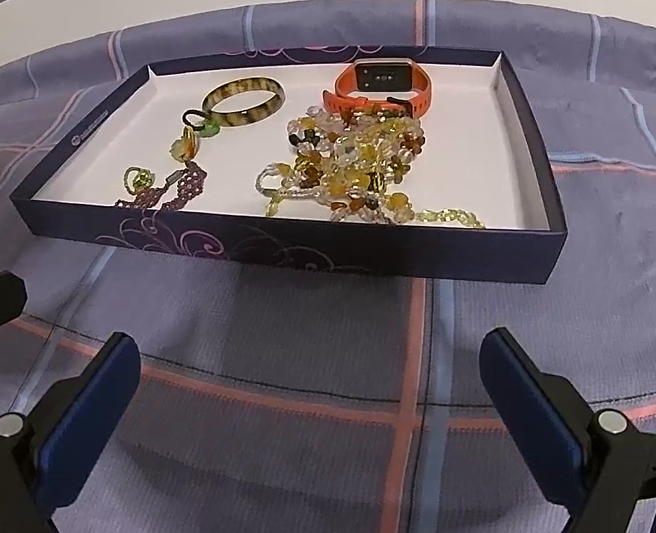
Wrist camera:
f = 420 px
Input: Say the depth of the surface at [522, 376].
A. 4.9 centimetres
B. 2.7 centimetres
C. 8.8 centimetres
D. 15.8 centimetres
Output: C.
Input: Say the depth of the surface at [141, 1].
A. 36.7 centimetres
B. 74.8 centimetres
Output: A.
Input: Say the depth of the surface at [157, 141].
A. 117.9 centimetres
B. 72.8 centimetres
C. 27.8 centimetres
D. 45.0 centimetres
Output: C.
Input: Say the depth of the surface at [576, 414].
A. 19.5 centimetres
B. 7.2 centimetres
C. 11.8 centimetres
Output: B.
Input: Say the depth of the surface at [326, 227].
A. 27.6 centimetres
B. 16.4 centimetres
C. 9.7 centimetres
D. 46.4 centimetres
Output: B.
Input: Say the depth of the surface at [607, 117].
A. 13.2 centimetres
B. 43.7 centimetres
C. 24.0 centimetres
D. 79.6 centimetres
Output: C.
